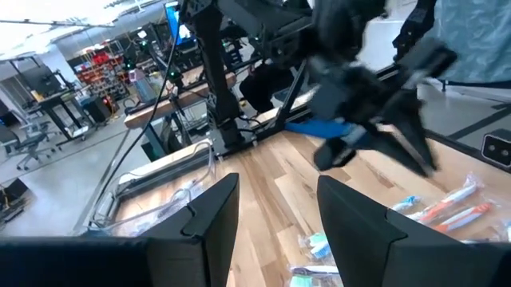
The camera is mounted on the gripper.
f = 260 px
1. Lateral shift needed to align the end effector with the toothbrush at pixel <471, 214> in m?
Probably 0.282 m to the right.
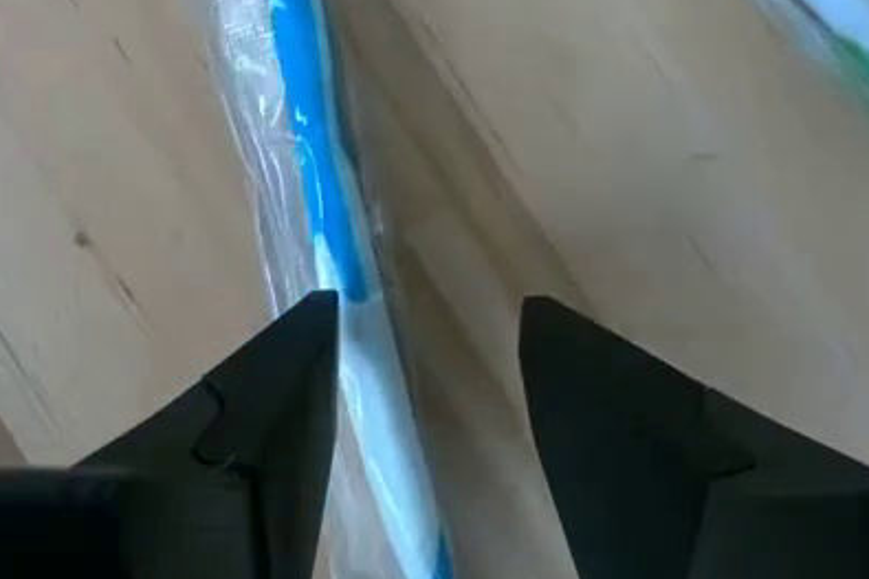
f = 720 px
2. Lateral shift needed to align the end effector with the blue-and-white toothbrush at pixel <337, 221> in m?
Probably 0.015 m to the left.
